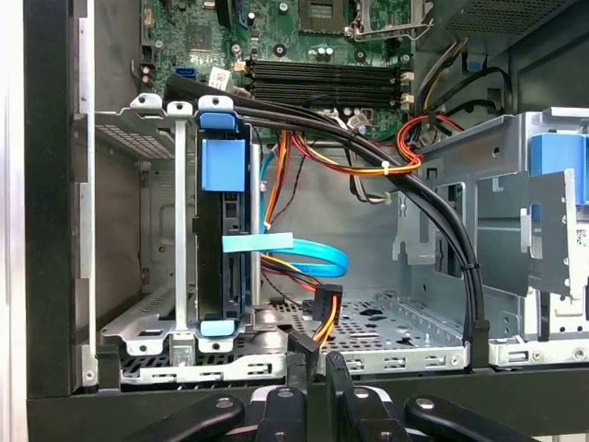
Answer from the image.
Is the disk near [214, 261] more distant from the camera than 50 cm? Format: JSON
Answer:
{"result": false}
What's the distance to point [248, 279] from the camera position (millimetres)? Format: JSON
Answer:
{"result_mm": 197}
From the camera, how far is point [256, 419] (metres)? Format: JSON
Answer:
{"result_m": 0.105}
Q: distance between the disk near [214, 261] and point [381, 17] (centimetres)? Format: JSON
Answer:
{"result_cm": 28.7}
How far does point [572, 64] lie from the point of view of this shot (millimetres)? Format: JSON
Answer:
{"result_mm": 290}
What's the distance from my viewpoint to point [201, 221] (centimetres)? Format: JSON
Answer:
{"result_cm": 18.9}
